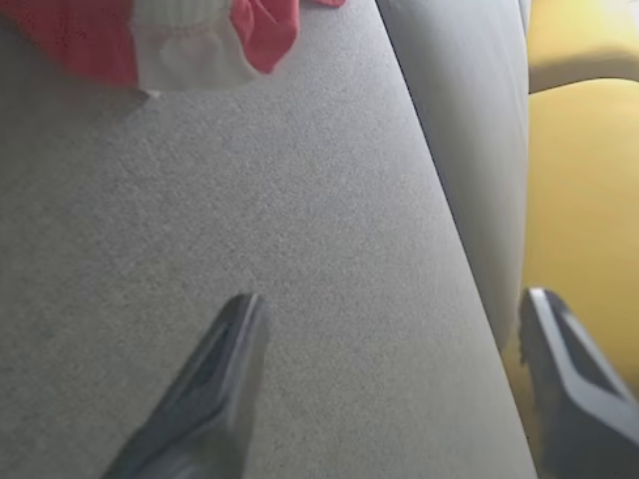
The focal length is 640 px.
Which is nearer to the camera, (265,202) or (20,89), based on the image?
(20,89)

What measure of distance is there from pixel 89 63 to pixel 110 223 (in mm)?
43

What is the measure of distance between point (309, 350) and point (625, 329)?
766 millimetres

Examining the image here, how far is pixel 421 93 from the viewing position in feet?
2.241

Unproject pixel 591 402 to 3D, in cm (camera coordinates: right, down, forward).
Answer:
(3.3, 2.0, 7.5)

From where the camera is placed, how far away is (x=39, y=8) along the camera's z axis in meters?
0.153

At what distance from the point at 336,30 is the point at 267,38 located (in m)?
0.190

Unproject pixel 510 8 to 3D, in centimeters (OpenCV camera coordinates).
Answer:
(40.1, -48.7, 131.7)

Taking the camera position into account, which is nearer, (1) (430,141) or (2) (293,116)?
(2) (293,116)

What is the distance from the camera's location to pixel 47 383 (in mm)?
160

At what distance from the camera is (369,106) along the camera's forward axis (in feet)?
1.204

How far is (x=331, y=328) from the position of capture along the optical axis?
0.274m

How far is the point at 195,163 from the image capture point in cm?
21.5

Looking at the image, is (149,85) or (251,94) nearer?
(149,85)

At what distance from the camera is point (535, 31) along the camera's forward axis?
6.740 ft

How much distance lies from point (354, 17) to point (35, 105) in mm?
254

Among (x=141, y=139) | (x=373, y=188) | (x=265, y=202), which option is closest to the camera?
(x=141, y=139)

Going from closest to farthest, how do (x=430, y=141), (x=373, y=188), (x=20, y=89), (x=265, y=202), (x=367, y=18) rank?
(x=20, y=89), (x=265, y=202), (x=373, y=188), (x=367, y=18), (x=430, y=141)

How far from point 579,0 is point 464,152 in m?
1.794

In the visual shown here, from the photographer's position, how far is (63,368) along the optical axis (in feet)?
0.539

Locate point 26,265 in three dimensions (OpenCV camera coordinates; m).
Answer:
(-0.069, 0.006, 0.159)

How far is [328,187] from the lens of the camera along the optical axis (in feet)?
0.967

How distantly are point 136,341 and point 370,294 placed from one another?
0.490 feet
